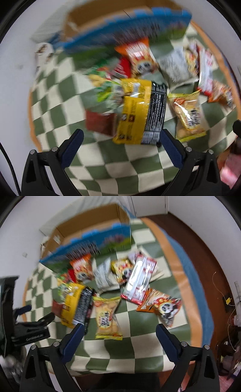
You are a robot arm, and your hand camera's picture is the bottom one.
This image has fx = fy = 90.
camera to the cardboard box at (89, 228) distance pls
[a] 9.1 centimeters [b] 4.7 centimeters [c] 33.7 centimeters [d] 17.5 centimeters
c
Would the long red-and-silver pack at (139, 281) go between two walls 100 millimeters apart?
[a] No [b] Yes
b
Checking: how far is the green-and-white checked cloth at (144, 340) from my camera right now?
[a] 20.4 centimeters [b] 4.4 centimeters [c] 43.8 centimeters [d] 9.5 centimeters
a
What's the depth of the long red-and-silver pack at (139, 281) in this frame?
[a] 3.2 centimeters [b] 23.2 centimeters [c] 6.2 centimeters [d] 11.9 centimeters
b
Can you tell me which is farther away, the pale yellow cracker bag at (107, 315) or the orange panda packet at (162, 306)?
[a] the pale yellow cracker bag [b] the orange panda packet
a
